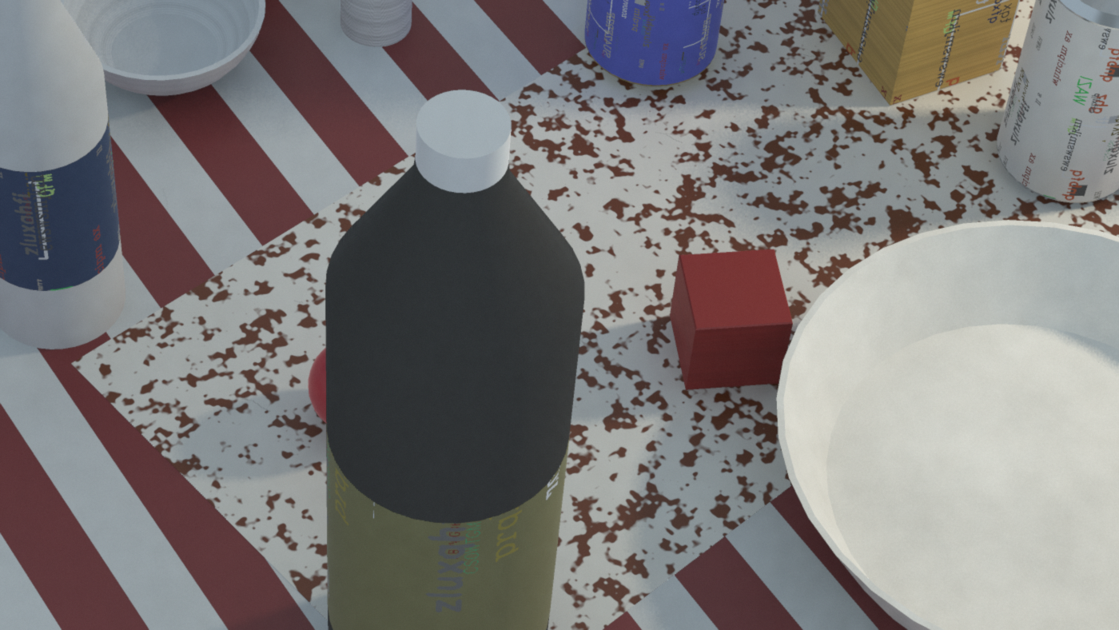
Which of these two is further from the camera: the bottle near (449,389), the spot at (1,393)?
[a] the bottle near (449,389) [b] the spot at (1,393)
[b]
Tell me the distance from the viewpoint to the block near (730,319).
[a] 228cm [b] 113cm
[b]
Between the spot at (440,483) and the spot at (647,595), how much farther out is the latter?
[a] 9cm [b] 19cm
[b]
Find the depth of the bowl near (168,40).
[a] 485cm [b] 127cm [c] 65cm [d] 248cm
[b]
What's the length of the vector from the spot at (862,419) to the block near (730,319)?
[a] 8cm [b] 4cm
[a]
